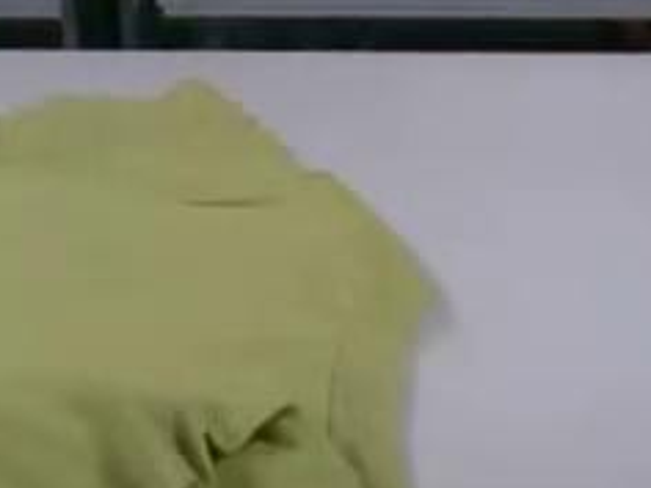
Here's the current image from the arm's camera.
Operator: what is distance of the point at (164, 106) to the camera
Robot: 49.9 cm.
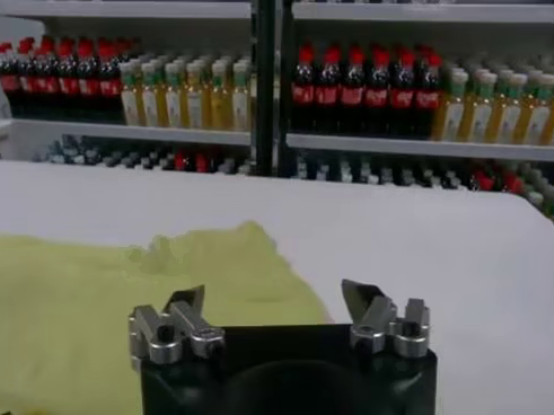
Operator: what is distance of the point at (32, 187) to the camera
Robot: 61.0 cm.
